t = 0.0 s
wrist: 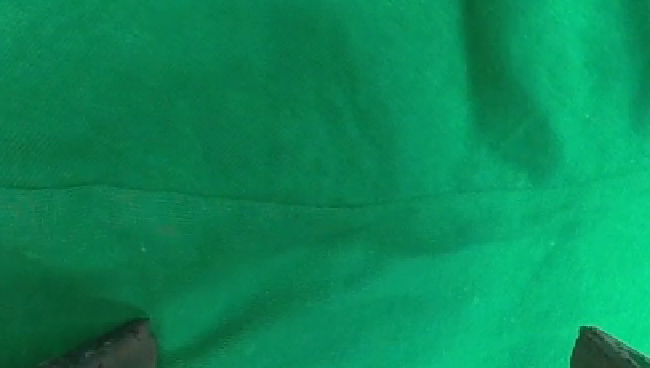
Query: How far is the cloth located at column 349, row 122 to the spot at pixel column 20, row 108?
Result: 6.0 cm
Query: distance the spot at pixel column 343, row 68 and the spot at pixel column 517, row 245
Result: 6.9 cm
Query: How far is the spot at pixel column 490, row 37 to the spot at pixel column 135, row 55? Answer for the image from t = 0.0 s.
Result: 7.0 cm
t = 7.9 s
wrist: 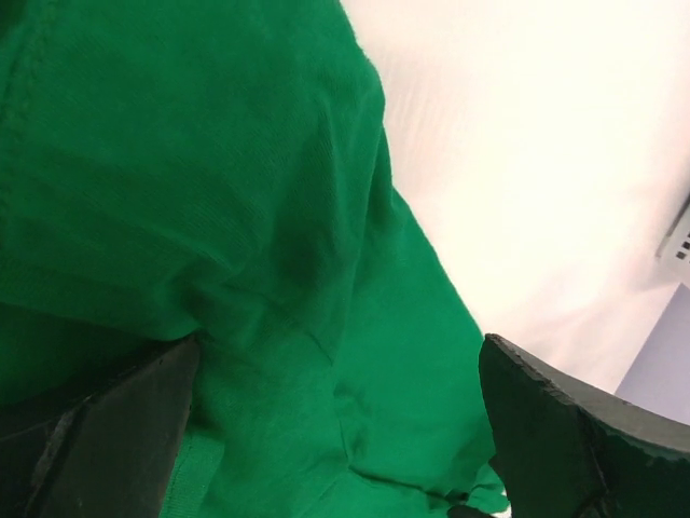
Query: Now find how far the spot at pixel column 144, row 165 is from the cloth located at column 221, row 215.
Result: 2.2 cm
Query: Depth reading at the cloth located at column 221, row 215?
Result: 11.7 cm
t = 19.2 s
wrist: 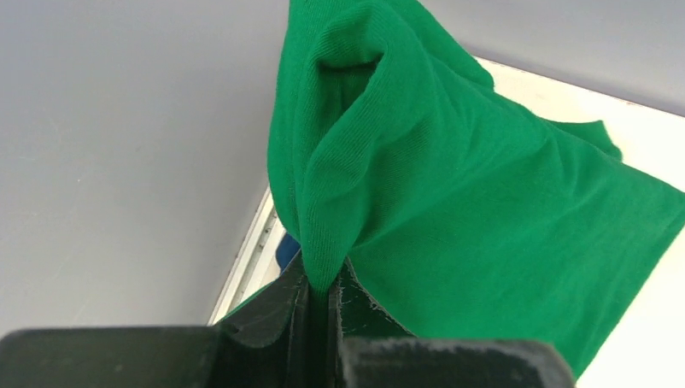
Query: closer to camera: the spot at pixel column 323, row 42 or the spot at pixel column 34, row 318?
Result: the spot at pixel column 323, row 42
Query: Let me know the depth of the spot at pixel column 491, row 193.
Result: 17.8 cm
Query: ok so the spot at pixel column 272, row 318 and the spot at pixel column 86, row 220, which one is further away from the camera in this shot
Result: the spot at pixel column 86, row 220
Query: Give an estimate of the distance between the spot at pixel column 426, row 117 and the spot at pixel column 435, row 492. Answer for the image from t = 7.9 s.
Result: 25.3 cm
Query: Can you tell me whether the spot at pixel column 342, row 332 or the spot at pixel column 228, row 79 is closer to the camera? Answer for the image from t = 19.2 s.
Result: the spot at pixel column 342, row 332
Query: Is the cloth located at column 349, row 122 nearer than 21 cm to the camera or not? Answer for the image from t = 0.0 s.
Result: yes
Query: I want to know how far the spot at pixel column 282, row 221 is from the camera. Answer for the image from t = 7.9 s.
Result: 13.1 cm
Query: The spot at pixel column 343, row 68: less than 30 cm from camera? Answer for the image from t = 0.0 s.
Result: yes
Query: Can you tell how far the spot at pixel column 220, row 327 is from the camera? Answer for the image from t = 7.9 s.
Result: 13.8 cm
